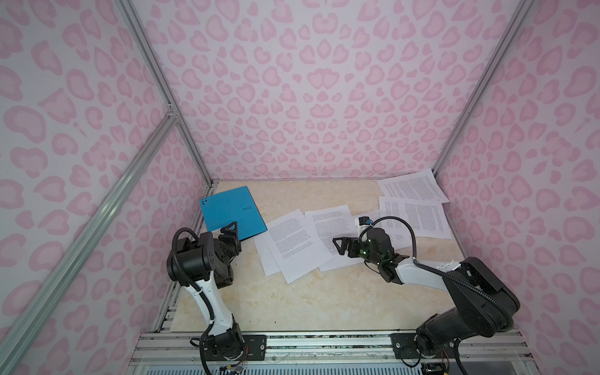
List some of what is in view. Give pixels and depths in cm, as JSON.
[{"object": "printed paper sheet far corner", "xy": [397, 186], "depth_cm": 120.6}, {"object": "aluminium frame strut diagonal", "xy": [150, 147], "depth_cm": 78.7}]
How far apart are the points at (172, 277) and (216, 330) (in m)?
0.208
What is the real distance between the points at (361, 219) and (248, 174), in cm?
68.7
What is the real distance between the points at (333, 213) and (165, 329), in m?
0.779
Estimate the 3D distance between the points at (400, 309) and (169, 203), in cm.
97.3
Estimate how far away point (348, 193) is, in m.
1.180
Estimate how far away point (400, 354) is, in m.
0.733
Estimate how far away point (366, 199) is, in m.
1.150
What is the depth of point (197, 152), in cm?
111.7
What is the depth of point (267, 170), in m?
1.226
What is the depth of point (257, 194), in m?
1.188
